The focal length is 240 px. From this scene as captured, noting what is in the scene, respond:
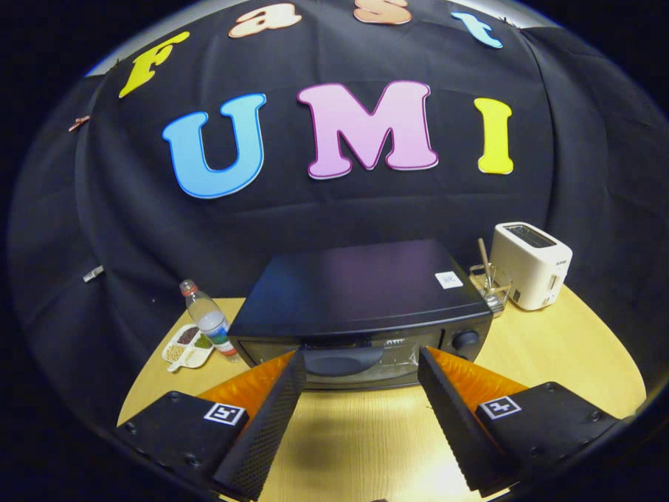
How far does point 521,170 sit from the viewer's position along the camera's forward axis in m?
0.584

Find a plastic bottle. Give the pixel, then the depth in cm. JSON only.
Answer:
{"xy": [207, 320], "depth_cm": 36.4}

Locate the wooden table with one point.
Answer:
(546, 358)

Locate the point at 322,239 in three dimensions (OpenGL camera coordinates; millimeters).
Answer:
(-36, 39, -711)

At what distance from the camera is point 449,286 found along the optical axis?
283 mm

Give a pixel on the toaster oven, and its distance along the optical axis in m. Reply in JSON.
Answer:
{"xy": [362, 299], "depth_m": 0.294}

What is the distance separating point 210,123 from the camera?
54.1cm

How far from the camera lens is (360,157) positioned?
23.45 inches

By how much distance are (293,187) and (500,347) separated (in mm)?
682

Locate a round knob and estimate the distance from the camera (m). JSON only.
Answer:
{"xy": [465, 341], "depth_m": 0.224}

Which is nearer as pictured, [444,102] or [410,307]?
[410,307]

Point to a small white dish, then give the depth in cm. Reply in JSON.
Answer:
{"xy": [186, 347], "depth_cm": 44.2}

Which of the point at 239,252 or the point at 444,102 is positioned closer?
the point at 444,102

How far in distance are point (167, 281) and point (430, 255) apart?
927mm

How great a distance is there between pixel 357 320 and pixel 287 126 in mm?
598

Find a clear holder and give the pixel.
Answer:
[489, 286]

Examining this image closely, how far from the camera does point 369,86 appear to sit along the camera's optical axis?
50.3 cm

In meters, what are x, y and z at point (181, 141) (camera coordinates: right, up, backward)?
(-0.497, 0.388, -0.549)

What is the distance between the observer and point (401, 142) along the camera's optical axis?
1.877 ft

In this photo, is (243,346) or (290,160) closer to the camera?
(243,346)

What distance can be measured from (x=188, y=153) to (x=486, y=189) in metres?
0.958

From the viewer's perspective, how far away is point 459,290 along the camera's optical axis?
0.269 meters

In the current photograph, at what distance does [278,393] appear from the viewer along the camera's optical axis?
0.092 m
